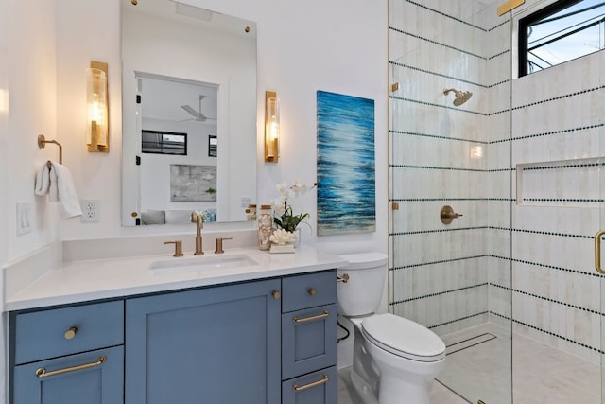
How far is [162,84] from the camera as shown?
1.63 meters

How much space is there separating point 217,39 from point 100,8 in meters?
0.57

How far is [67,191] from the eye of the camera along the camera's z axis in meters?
1.21

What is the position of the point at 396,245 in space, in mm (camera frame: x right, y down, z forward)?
(718, 332, 2314)

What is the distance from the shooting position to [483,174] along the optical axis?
202 centimetres

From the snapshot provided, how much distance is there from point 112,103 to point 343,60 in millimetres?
1469

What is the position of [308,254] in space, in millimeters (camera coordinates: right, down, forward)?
(33, 288, 1648)

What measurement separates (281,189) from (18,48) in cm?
122

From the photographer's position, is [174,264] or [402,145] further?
[402,145]

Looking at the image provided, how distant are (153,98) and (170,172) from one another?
39 centimetres

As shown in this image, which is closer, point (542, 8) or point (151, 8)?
point (151, 8)

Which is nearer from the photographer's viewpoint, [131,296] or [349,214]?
[131,296]

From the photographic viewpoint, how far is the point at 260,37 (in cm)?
185

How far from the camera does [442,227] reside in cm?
215

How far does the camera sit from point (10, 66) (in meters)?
0.99

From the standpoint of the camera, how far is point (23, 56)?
1.08 meters

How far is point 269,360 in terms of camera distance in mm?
1301

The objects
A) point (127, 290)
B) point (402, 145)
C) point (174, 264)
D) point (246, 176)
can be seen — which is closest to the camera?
point (127, 290)

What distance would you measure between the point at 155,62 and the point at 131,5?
30 centimetres

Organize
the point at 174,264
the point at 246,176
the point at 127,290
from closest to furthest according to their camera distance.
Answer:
the point at 127,290 → the point at 174,264 → the point at 246,176

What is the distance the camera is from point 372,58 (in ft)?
7.36

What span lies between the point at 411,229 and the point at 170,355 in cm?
178

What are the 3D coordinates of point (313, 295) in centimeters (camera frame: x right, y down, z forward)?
(5, 43, 141)
